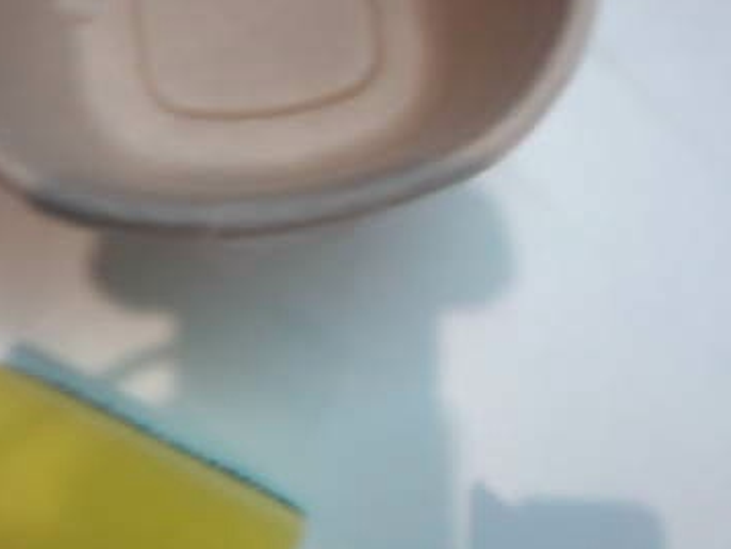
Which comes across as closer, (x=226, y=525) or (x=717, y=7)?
(x=226, y=525)

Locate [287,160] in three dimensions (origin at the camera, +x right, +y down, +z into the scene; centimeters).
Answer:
(-1.6, -2.4, 19.7)

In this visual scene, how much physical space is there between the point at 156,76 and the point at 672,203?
11.5 centimetres

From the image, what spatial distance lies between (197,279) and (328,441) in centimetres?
4.4

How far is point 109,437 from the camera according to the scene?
16.3 cm

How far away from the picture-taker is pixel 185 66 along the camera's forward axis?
201 millimetres

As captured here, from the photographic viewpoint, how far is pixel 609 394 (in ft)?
0.66

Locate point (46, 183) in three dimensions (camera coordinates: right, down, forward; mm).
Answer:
(-50, -14, 148)

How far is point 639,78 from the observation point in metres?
0.21

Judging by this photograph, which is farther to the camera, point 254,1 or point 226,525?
point 254,1

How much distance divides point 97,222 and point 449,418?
0.09 m

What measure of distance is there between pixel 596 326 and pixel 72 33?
0.13 meters

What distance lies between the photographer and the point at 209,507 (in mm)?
162

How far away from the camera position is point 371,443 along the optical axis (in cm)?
19.7

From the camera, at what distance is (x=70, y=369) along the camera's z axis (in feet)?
0.64

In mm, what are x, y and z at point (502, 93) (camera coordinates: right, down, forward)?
(24, -32, 167)

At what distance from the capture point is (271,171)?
0.19 meters

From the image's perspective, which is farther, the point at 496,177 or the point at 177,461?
the point at 496,177

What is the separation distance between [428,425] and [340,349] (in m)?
0.03

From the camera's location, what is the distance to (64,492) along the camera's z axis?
16.0cm
